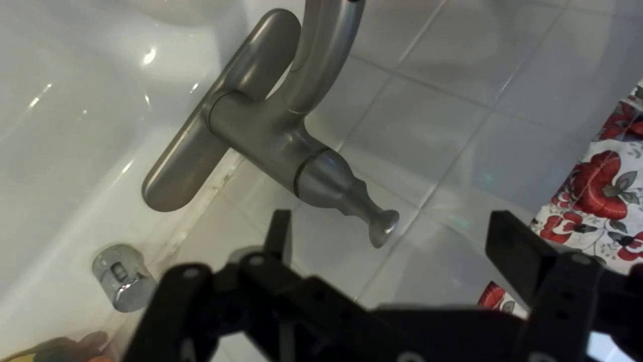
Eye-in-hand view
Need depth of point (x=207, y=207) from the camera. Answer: About 466 mm
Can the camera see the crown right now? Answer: No
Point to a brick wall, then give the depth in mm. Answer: Not in this picture
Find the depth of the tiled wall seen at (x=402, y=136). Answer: About 362 mm
